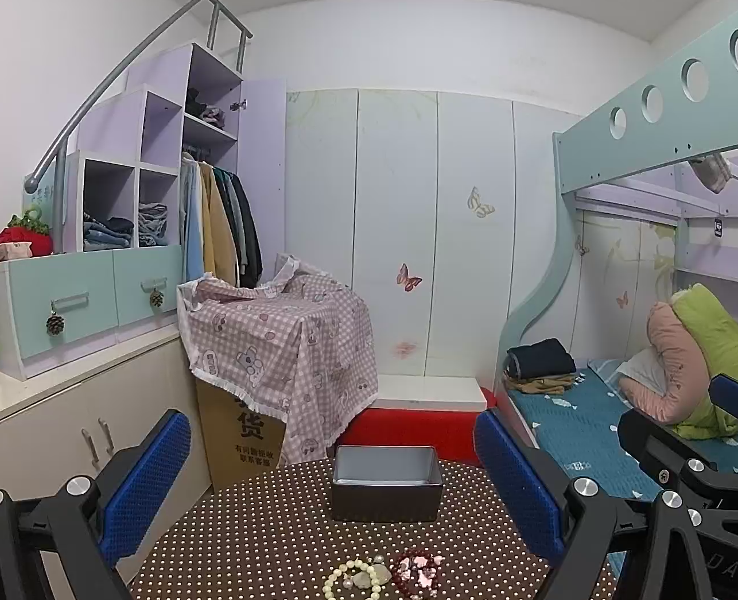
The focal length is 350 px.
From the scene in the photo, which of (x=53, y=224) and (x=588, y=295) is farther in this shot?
(x=588, y=295)

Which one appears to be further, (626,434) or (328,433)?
(328,433)

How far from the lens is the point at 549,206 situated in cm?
162.3

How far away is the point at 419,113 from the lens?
5.352 ft

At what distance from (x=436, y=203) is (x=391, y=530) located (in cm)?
154.3

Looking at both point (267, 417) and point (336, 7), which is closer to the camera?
point (267, 417)

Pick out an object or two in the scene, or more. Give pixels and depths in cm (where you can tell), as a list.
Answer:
- dark open box (387,484): 40.0 cm
- brown polka-dot round table (276,531): 37.7 cm
- dark red bead bracelet (414,573)
- cream bead bracelet (352,586)
- red bench (408,428): 148.9 cm
- pink checked cloth (276,342): 103.8 cm

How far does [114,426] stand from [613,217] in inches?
92.25

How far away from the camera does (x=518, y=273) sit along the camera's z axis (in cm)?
169.8

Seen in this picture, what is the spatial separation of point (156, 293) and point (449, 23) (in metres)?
2.02

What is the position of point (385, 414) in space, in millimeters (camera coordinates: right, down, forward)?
(80, 497, 1498)

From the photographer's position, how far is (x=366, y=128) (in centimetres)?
166.9

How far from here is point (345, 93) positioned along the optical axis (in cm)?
164.8

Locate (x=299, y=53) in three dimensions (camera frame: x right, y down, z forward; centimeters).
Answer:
(-35.2, -140.1, 163.2)

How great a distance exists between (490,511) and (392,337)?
140.1 cm

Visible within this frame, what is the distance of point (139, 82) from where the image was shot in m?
1.13

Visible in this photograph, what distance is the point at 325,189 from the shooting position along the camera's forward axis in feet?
5.69

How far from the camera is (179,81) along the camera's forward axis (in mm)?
1117
